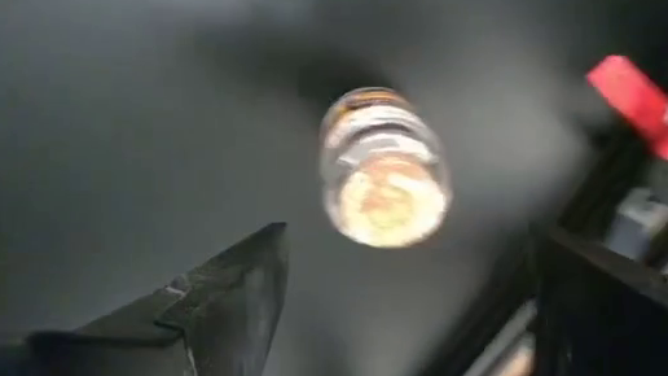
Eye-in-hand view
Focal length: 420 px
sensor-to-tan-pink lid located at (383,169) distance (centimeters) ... 11.7
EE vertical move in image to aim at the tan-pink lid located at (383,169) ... up
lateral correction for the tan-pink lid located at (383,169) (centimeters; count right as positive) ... -0.9
